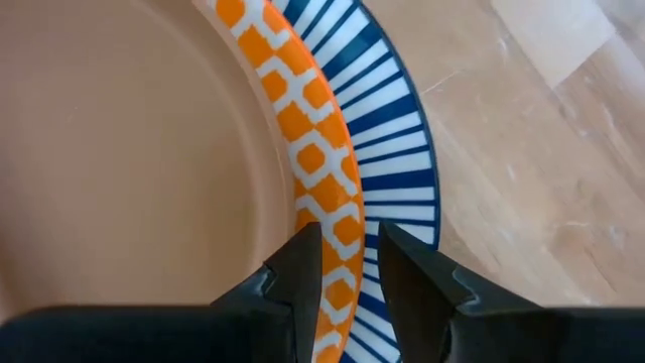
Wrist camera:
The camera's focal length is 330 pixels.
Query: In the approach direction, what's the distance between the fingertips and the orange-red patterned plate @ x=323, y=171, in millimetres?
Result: Approximately 11 mm.
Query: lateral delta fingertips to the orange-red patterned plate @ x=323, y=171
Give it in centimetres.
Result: About 1.0 cm to the left, I think.
